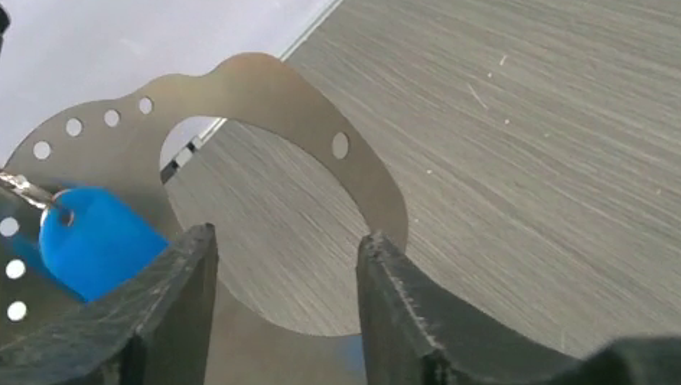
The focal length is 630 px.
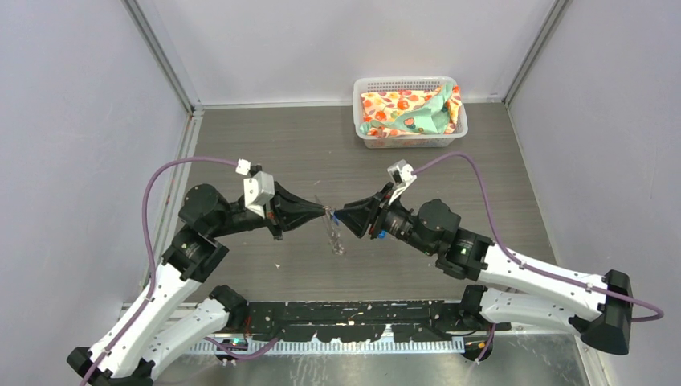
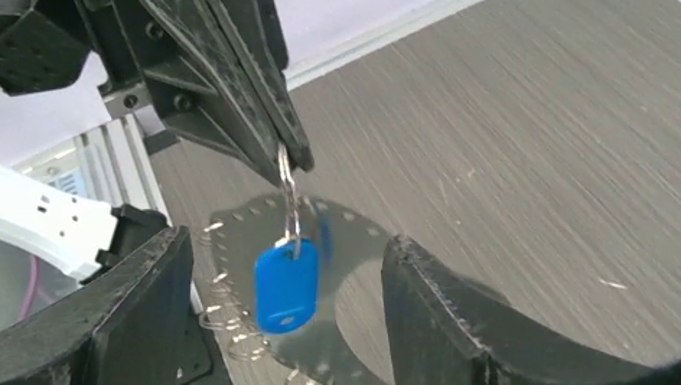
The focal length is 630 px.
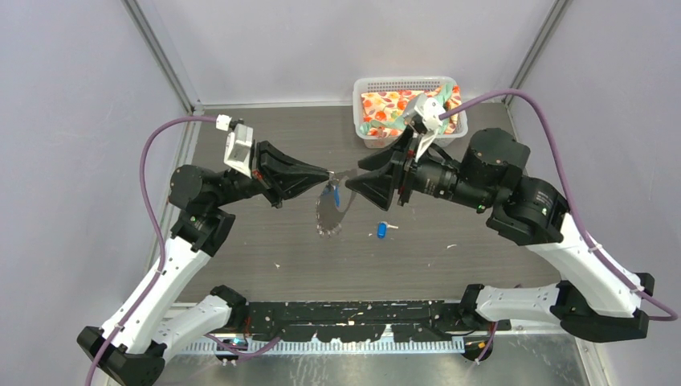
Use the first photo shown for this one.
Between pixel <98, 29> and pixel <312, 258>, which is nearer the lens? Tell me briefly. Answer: Of pixel <98, 29> and pixel <312, 258>, the one nearer the lens is pixel <312, 258>.
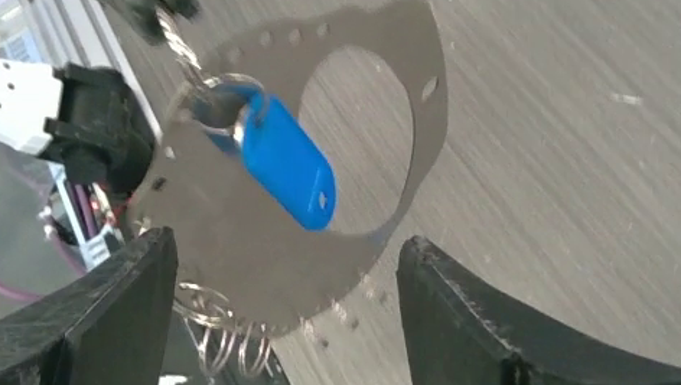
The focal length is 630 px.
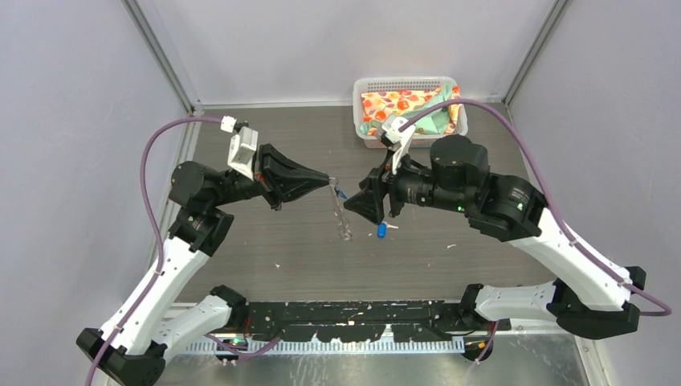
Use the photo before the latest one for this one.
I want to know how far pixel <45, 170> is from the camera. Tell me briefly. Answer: The distance from the camera to pixel <45, 170> is 25.5 inches.
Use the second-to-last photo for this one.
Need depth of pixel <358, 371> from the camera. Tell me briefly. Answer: From where the picture was taken, pixel <358, 371> is about 20.5 inches away.
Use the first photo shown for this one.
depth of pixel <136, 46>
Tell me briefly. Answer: The range from the camera to pixel <136, 46> is 27.6 inches.
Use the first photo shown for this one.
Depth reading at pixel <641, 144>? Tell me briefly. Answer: The camera sees pixel <641, 144> at a depth of 17.4 inches.
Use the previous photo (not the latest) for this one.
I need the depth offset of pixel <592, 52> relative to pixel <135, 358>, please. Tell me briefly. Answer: The range offset of pixel <592, 52> beyond pixel <135, 358> is 18.1 inches.
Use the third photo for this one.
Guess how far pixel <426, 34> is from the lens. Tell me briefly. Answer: The distance from the camera to pixel <426, 34> is 33.9 inches.
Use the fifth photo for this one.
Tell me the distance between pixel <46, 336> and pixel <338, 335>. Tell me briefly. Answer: The distance separating pixel <46, 336> and pixel <338, 335> is roughly 18.3 inches.
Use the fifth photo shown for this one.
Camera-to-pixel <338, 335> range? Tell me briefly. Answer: In camera coordinates, pixel <338, 335> has a depth of 21.0 inches.
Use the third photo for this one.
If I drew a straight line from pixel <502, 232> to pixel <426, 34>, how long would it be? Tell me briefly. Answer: Going straight from pixel <502, 232> to pixel <426, 34> covers 12.8 inches.
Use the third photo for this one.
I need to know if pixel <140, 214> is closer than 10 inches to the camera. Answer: no
